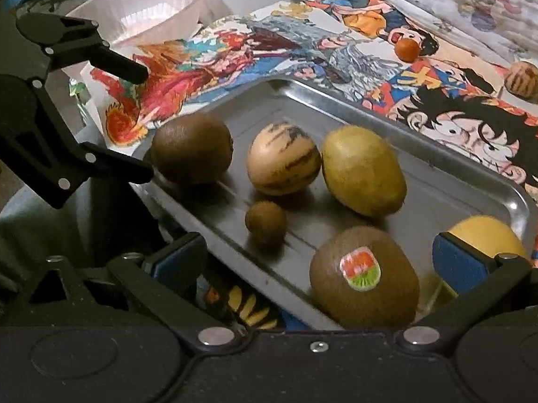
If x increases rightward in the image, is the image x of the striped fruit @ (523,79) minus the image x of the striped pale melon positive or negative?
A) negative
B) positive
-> B)
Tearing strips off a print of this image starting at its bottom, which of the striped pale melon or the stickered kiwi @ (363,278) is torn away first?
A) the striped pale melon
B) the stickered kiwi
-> B)
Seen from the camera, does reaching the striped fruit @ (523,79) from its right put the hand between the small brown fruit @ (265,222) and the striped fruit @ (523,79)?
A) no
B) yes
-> A)
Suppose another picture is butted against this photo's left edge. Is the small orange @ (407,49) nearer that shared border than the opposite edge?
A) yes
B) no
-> B)
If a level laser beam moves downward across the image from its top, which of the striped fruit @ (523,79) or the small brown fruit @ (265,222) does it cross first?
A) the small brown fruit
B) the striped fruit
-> B)
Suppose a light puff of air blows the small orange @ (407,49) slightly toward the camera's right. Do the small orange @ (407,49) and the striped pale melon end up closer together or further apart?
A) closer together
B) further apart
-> B)
